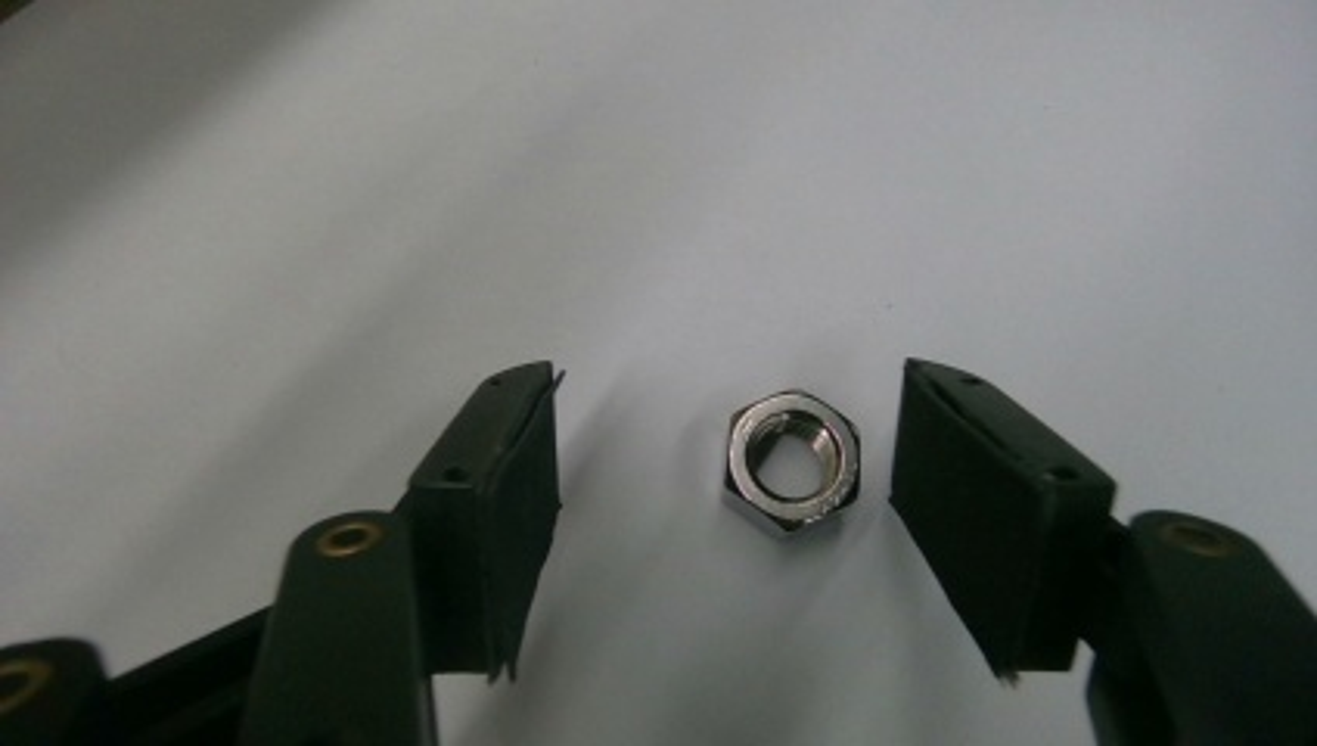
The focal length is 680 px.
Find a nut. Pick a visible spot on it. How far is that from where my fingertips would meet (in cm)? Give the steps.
Where the fingertips would meet: at (718, 417), depth ≈ 11.4 cm
Nut: at (787, 414), depth ≈ 11.4 cm
Ahead = object depth - fingertip depth = 11.4 - 11.4 = 0.0 cm
Right of the fingertips ≈ 1.2 cm
Down from the fingertips ≈ 0.0 cm
Straight-line distance = √(ahead² + right² + down²) = √(0.0² + 1.2² + 0.0²) = 1.2 cm
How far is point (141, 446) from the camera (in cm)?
12.0
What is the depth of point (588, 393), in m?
0.12
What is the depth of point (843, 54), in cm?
15.0
